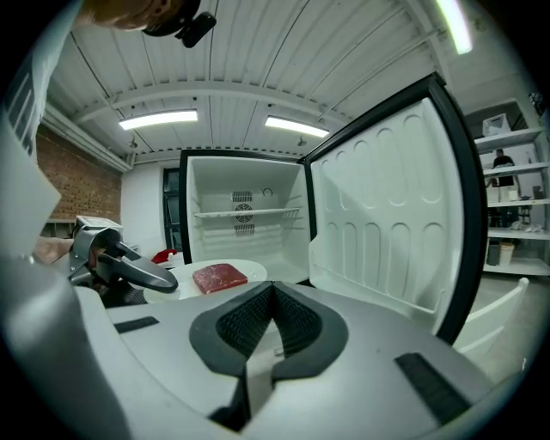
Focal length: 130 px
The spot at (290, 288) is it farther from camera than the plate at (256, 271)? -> no
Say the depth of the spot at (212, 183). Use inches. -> Roughly 19.3 inches from the viewpoint.
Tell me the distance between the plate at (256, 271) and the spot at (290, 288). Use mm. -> Looks like 138 millimeters.
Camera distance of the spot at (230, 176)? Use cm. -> Estimated at 46.2 centimeters.
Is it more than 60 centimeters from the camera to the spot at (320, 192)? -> no
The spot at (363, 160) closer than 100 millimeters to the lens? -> no
